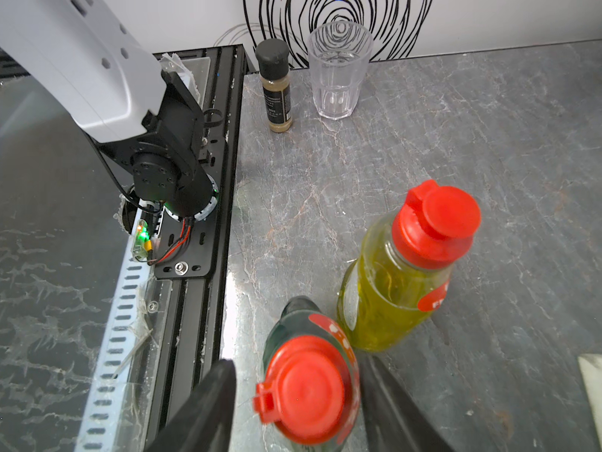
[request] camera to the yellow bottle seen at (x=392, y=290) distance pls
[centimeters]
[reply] That's 12.8 centimeters.
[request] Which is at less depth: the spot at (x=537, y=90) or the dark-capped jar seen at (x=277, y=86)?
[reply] The dark-capped jar seen at (x=277, y=86), it seems.
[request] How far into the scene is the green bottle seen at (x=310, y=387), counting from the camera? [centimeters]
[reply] Close to 7.5 centimeters.
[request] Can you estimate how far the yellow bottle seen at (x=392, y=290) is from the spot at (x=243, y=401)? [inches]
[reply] That's roughly 8.2 inches.
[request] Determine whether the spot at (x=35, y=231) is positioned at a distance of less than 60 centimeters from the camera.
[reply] yes
